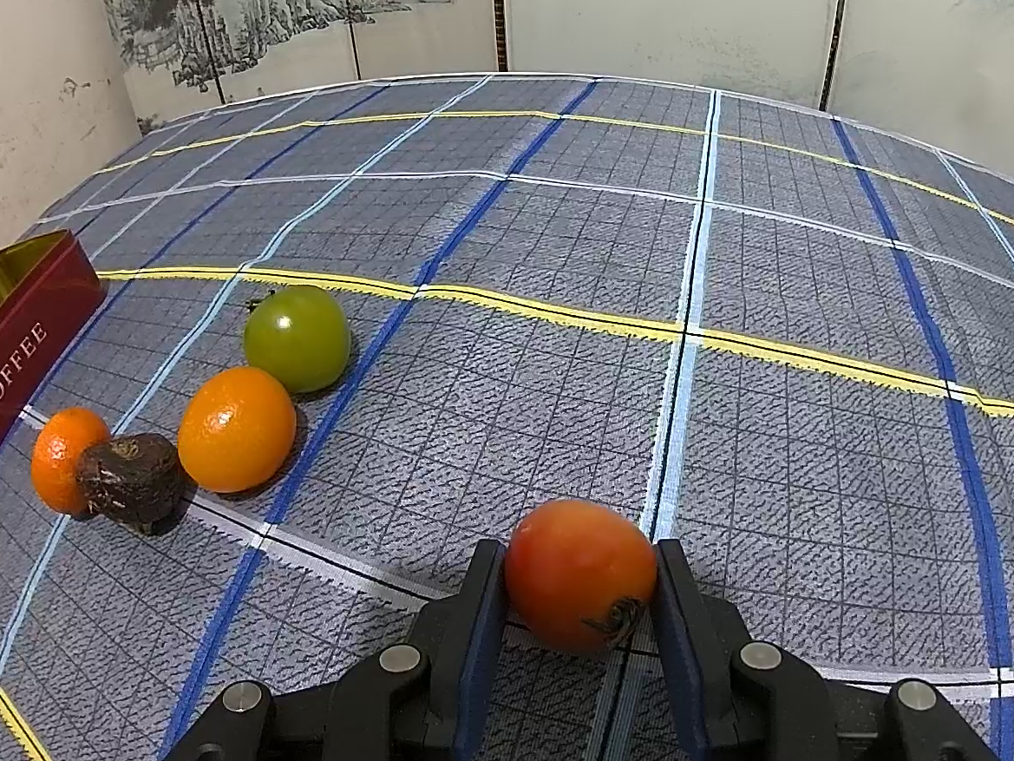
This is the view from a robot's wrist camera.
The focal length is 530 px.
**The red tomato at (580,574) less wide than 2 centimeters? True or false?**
False

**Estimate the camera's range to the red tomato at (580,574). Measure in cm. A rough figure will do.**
~10 centimeters

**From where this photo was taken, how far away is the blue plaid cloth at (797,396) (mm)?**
~164 millimeters

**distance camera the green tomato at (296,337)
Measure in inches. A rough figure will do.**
~6 inches

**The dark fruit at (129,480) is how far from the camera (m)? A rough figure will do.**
~0.11 meters

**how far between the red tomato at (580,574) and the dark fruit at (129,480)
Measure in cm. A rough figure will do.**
~13 centimeters

